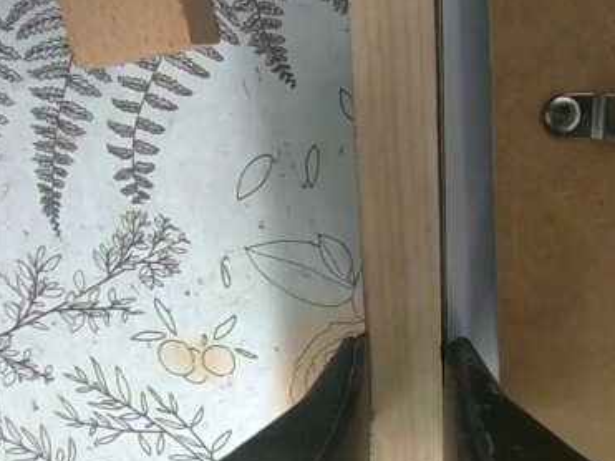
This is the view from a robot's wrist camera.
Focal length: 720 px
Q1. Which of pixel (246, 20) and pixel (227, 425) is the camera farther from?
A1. Pixel (227, 425)

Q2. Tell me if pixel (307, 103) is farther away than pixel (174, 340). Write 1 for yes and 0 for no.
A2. 0

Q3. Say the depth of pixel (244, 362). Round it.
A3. 17 cm

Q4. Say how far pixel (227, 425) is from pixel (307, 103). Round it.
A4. 8 cm

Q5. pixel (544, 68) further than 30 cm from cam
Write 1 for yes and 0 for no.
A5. 0

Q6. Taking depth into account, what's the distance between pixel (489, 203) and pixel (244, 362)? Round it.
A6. 7 cm

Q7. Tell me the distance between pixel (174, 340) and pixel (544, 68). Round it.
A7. 11 cm

